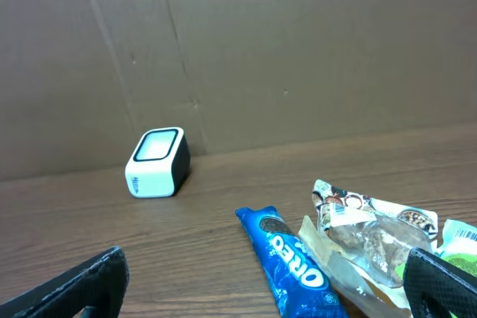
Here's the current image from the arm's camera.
how much distance between gripper fingers and the blue Oreo pack
Options: 0.099 meters | 0.397 meters | 0.198 meters
0.198 meters
Check the distance from my fingertips to the barcode label @ x=464, y=233.
Options: 0.183 meters | 0.277 meters
0.277 meters
